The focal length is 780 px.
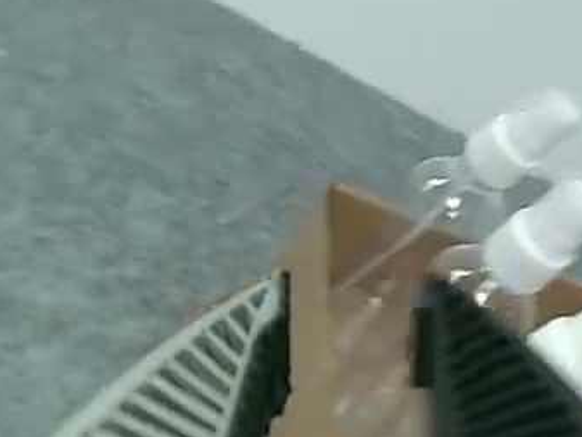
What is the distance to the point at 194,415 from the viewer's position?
0.100 metres

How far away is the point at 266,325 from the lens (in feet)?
0.393

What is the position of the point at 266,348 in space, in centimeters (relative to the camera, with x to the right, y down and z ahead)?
(-0.3, 1.9, 11.8)

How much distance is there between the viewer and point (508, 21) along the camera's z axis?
53.1 cm

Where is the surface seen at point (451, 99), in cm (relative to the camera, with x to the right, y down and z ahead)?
(12.2, -9.1, 58.1)

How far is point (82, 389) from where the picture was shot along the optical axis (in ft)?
1.013

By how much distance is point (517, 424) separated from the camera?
0.087 meters

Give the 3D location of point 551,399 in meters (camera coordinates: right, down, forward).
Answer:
(0.030, 0.021, 0.089)

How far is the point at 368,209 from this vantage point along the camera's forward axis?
33.9cm

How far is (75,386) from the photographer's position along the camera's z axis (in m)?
0.308

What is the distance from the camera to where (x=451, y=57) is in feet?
1.835

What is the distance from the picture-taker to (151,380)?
0.104m
